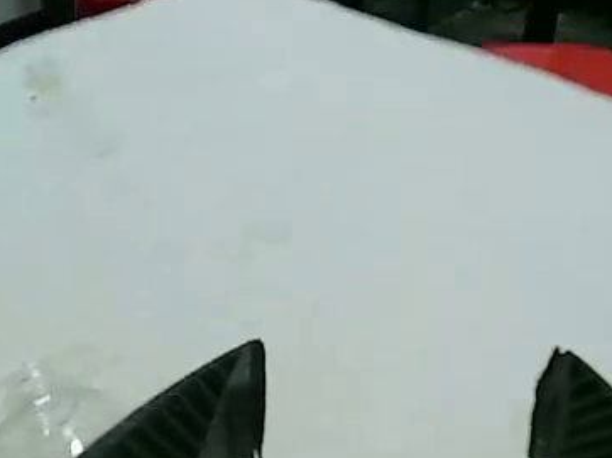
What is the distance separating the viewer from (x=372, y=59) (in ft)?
1.626

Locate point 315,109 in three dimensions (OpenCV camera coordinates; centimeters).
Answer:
(0.5, -7.0, 44.6)

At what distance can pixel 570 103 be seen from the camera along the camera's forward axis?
0.442 m

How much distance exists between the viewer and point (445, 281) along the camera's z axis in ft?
1.069

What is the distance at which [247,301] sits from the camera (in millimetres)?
319

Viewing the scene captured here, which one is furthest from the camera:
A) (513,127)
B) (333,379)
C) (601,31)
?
(601,31)

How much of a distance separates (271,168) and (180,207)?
2.16 inches

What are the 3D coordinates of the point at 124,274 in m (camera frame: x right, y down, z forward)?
(-0.080, 0.020, 0.335)

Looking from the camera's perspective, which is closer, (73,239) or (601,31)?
(73,239)

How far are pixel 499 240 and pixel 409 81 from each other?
159mm

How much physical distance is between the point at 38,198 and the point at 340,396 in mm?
196

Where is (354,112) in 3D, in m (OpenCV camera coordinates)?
(0.028, -0.067, 0.443)

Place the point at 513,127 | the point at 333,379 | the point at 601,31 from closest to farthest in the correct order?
1. the point at 333,379
2. the point at 513,127
3. the point at 601,31

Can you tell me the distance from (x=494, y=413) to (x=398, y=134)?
194mm

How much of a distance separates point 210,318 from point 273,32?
0.911ft

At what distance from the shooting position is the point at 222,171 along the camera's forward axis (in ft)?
1.305

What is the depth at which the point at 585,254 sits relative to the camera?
33.6cm

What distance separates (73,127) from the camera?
1.433 ft

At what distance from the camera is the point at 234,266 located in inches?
13.28

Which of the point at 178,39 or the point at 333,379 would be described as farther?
the point at 178,39

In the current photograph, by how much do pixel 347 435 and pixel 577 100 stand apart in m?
0.271

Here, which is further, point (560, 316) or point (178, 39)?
point (178, 39)

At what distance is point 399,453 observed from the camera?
0.257 metres
